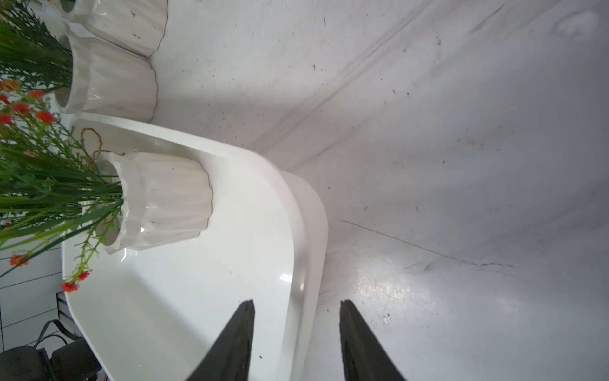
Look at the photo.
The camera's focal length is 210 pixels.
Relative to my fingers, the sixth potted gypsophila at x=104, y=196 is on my left.
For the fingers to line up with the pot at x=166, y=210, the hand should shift 5 inches to the left.
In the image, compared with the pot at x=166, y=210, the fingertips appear lower.
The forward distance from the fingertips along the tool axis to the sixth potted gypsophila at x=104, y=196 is 4 inches.
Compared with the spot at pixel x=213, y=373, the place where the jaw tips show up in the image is higher.
